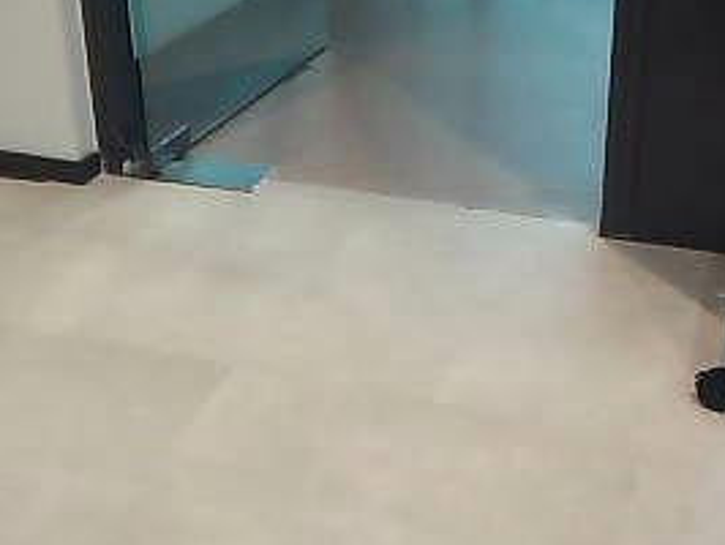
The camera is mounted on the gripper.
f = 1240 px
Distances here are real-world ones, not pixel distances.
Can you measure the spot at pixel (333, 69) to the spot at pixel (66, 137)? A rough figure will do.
Looks like 3 feet.
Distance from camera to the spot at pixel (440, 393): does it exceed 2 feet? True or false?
True
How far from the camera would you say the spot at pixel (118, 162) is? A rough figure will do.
Around 8 feet.
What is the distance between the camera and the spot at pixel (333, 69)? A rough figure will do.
10 feet from the camera.
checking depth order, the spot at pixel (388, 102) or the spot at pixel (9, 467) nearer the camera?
the spot at pixel (9, 467)
